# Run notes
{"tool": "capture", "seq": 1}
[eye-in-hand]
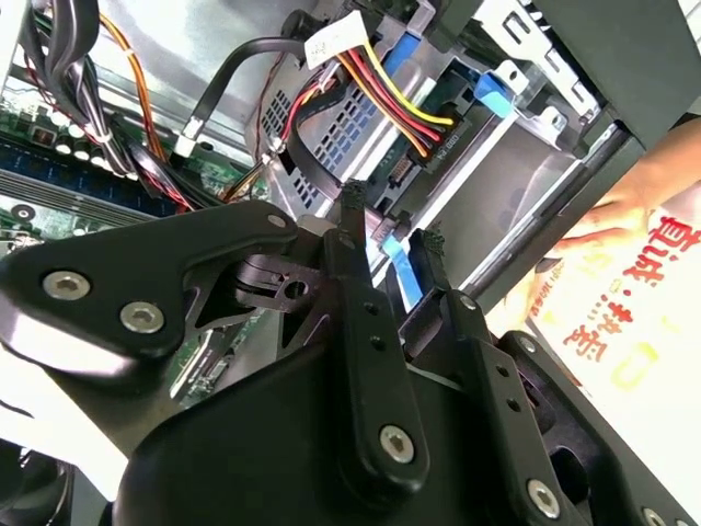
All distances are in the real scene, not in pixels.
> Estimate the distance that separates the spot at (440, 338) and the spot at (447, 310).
0.8 centimetres
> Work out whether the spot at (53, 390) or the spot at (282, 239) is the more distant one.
The spot at (282, 239)
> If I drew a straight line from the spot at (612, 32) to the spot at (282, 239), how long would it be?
13.6 centimetres
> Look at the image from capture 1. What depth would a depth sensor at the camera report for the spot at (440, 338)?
11.6 centimetres
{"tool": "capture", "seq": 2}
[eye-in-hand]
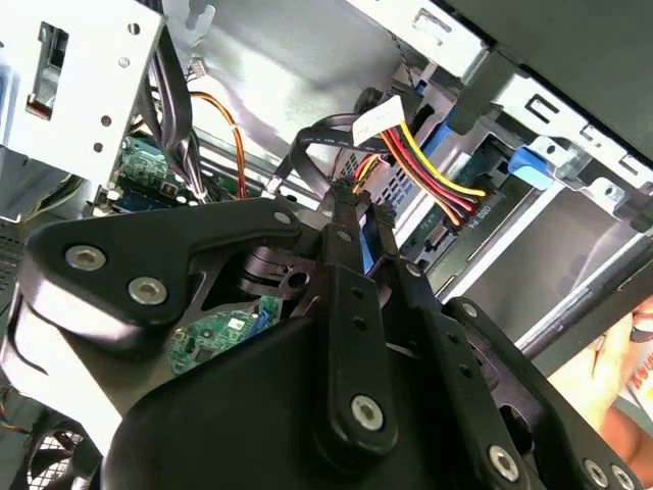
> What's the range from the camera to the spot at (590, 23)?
11.4 centimetres
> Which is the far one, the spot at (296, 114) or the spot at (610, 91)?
The spot at (296, 114)
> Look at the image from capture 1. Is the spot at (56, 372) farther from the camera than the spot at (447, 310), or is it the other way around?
The spot at (447, 310)
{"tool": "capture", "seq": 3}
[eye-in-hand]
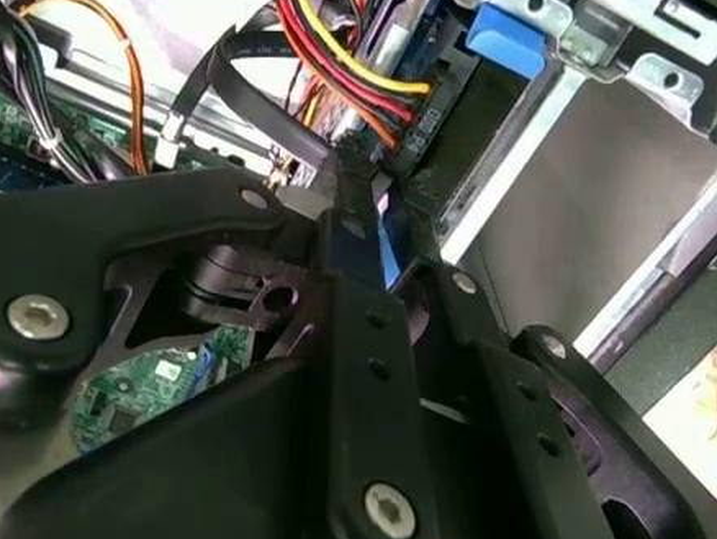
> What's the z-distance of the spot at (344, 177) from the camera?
13.9 centimetres
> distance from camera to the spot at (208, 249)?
10.2 centimetres
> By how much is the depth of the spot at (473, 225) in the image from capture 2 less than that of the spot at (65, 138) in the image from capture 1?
8.4 centimetres
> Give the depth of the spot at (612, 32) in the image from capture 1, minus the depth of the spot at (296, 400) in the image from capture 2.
8.0 centimetres
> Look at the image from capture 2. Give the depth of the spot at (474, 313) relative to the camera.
11.8 centimetres
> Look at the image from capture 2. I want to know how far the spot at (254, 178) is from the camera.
31.3 centimetres
